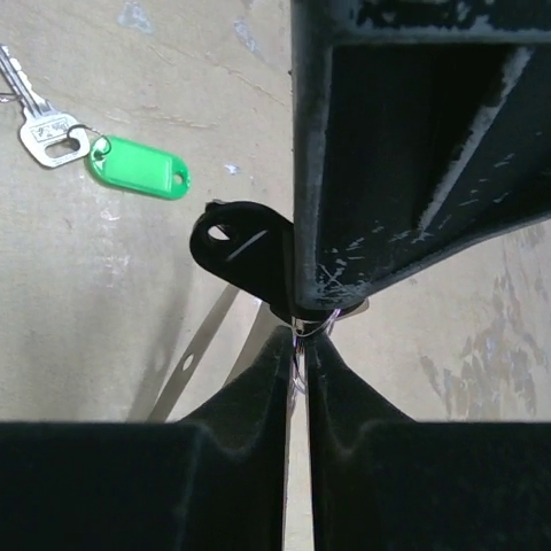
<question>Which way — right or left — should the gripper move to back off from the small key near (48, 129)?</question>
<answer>right</answer>
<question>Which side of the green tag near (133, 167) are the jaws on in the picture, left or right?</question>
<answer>right</answer>
